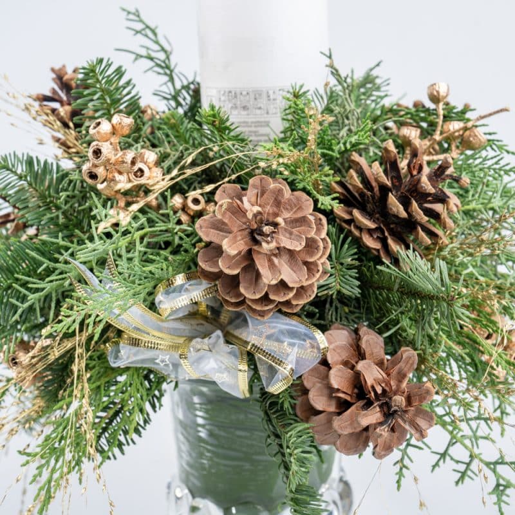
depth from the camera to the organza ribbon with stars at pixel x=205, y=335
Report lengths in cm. 53.6 cm
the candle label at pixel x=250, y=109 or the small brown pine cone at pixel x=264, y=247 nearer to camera the small brown pine cone
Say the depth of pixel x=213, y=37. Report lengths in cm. 55.4 cm
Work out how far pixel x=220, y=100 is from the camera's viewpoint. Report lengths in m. 0.562 m
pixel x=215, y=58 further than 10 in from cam yes
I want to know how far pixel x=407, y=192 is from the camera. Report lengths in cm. 50.6 cm
